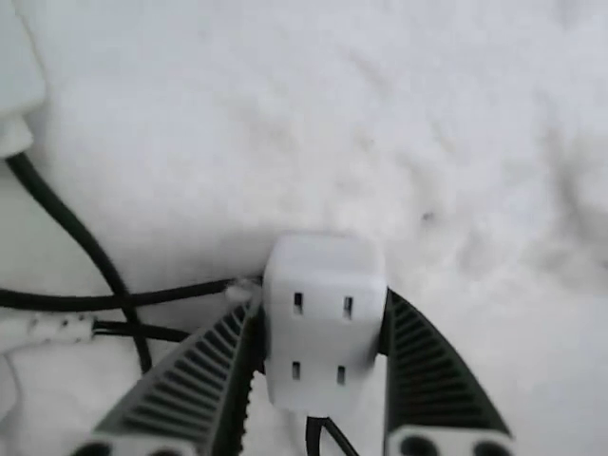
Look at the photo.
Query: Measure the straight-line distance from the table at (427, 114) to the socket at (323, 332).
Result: 67 millimeters
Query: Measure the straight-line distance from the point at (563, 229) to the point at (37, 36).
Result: 156 millimeters
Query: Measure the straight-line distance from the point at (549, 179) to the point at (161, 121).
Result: 112 millimeters
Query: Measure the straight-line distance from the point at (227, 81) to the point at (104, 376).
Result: 119 millimeters
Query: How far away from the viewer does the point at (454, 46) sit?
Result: 112 millimeters
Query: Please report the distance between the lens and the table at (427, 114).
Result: 119 millimeters
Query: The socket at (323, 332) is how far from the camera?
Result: 117 millimeters
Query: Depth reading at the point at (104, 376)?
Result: 161 millimeters
